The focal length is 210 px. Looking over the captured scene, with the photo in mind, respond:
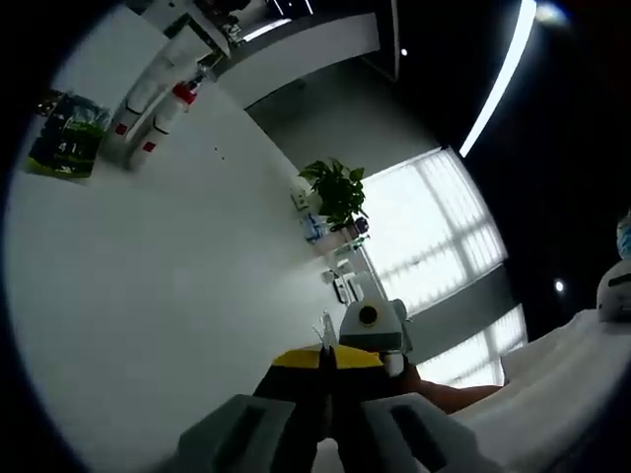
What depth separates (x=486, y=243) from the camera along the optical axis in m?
2.05

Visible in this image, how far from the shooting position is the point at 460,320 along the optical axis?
6.678 ft

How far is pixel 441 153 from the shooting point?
225.9 cm

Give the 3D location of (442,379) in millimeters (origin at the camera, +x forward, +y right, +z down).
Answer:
(1978, 1502, 1667)

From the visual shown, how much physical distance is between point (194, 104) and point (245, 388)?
67.4 cm

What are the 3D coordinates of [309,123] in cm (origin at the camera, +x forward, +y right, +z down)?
(257.9, -22.9, -180.2)

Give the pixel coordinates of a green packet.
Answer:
[68, 135]

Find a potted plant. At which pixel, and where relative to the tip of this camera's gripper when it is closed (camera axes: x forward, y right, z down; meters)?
[339,189], offset (0.854, 0.073, -0.342)

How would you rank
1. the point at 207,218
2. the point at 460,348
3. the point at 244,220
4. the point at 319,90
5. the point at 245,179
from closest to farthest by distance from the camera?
the point at 207,218
the point at 244,220
the point at 245,179
the point at 460,348
the point at 319,90

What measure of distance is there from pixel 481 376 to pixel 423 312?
145.6 centimetres

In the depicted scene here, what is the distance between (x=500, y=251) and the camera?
200.1 centimetres

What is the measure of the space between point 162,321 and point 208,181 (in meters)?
0.30

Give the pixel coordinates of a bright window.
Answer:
[434,237]

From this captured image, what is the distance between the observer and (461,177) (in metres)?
2.18

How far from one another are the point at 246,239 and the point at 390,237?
6.917ft

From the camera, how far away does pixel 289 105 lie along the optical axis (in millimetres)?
2659

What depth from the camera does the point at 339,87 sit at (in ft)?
8.34

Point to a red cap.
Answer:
(184, 93)

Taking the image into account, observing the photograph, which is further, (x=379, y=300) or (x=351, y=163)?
(x=351, y=163)

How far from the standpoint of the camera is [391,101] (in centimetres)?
238.9

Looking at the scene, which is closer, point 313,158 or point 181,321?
point 181,321

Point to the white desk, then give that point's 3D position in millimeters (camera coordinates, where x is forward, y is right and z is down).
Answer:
[177, 295], at (206, -181, 56)
